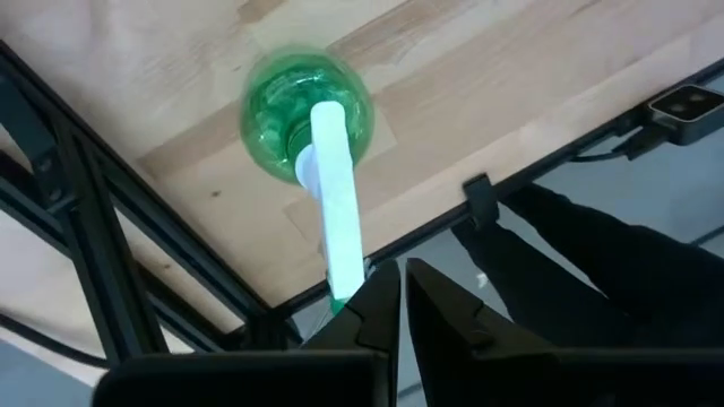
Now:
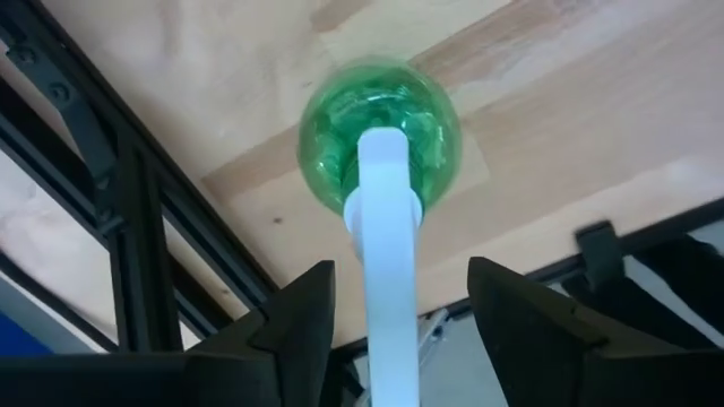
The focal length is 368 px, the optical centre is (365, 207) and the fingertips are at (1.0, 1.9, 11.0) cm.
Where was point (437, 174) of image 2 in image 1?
[356, 139]
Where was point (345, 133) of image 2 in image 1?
[282, 111]
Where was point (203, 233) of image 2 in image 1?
[145, 211]
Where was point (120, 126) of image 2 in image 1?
[52, 111]
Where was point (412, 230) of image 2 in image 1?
[352, 175]
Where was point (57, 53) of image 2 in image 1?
out of view
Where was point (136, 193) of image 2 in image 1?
[81, 174]
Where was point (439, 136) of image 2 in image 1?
[357, 109]
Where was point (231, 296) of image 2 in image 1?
[173, 270]
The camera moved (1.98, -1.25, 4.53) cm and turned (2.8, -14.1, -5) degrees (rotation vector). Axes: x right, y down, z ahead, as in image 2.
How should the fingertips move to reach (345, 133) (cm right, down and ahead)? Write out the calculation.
In image 1: (282, 111)
Lens distortion: small
Without the rotation = (282, 111) rotated by (-2.8, 14.1, 5) degrees = (382, 129)
Shift in x = 382 - 345 = 37 px
Pixels from centre = 382 - 365 = 17 px
Depth = (focal length * move right - pixels from centre * move ahead) / shift = (368 * 1.98 - 17 * 4.53) / 37 = (728.64 - 77.01) / 37 = 651.63 / 37 = 17.6 cm
Right of the camera = (x - centre x) * depth / focal length = (345 - 365) * 17.6 / 368 = -1.0 cm
Down from the camera = (y - centre y) * depth / focal length = (133 - 207) * 17.6 / 368 = -3.5 cm
From the fingertips = (right, down, depth) - fingertips = (-1.0, -3.5, 17.6) - (1.0, 1.9, 11.0) = (-2.0, -5.4, 6.6) cm
Is that point where the fingertips would close? no
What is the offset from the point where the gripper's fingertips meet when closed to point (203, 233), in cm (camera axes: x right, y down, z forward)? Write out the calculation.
In image 1: (145, 211)
Lens distortion: small
Without the rotation = (145, 211) rotated by (-2.8, 14.1, 5) degrees = (254, 214)
Shift in x = 254 - 203 = 51 px
Pixels from centre = 254 - 365 = -111 px
Depth = (focal length * move right - pixels from centre * move ahead) / shift = (368 * 1.98 - (-111) * 4.53) / 51 = (728.64 - (-502.83)) / 51 = 1231.47 / 51 = 24.1 cm
Right of the camera = (x - centre x) * depth / focal length = (203 - 365) * 24.1 / 368 = -10.6 cm
Down from the camera = (y - centre y) * depth / focal length = (233 - 207) * 24.1 / 368 = 1.7 cm
From the fingertips = (right, down, depth) - fingertips = (-10.6, 1.7, 24.1) - (1.0, 1.9, 11.0) = (-11.6, -0.2, 13.1) cm
Is that point where the fingertips would close? no
